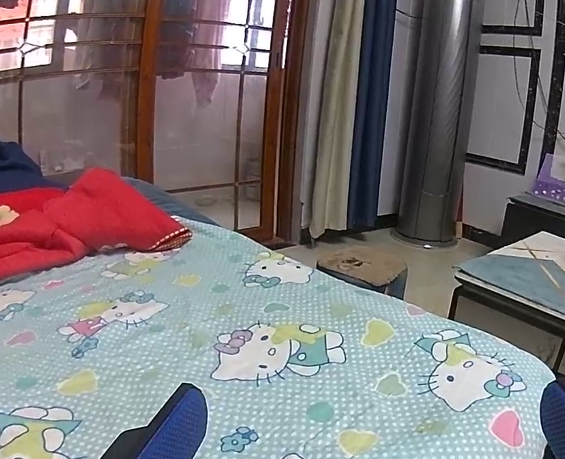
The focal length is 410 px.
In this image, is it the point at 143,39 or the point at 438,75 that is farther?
the point at 438,75

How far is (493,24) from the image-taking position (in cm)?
216.6

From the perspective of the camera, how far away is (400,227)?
8.426 ft

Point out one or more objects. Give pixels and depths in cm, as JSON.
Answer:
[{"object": "Hello Kitty bedspread", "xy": [169, 334], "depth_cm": 38.0}]

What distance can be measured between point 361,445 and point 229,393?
0.11m

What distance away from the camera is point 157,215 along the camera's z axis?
595mm

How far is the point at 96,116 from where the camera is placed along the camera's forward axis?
5.582 ft

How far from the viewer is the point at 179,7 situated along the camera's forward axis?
177.8 cm

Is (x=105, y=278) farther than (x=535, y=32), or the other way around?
(x=535, y=32)

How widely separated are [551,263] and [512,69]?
5.582ft

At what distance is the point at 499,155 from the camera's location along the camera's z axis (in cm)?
230.0

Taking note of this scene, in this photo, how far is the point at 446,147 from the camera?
2.28 metres

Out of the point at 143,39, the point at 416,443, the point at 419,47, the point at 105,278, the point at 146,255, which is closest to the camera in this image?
the point at 416,443

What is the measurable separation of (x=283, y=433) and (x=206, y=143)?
6.488 ft

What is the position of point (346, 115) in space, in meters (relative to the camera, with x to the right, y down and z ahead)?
(0.321, -0.614, 2.119)

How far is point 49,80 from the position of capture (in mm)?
1513

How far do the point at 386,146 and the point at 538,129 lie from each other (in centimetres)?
96.1

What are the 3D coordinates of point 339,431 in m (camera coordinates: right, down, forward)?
(0.035, 0.140, 0.259)
